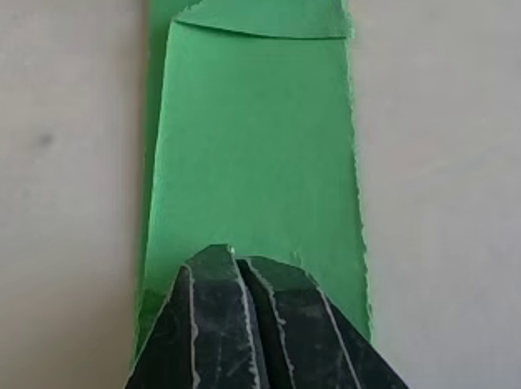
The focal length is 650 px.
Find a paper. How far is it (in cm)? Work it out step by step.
Location: (252, 172)
Endpoints: (149, 82), (349, 90)
Span in pixels = sqrt((349 - 149)**2 + (90 - 82)**2) = 200 px
Actual span ~ 3.6 cm
Depth = focal length * actual span / span in pixels = 650 * 3.6 / 200 = 11.7 cm
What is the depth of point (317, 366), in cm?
6.7
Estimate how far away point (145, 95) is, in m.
0.121
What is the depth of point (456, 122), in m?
0.113
